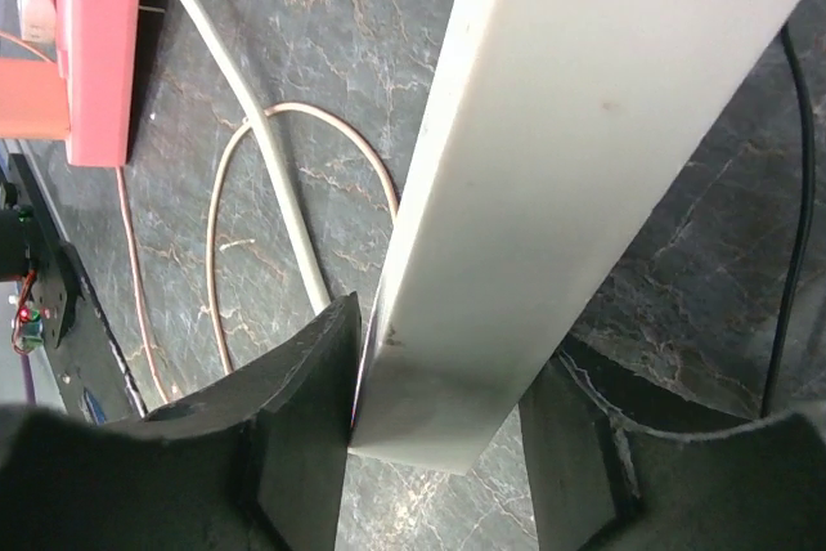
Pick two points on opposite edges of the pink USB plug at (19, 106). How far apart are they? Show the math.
Physical span ≈ 4.3 cm
Edge pixels: (19, 58), (19, 138)
Apparent span = 138 − 58 = 80 px
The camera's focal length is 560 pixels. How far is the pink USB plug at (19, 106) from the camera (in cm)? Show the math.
Distance = focal length × physical span ÷ apparent span = 560 × 4.3 ÷ 80 = 30.1 cm
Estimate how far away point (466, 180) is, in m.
0.079
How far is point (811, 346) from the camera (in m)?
0.116
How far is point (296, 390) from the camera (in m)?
0.084
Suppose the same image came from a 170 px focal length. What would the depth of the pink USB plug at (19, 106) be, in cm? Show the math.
Distance = focal length × physical span ÷ apparent span = 170 × 4.3 ÷ 80 = 9.1 cm
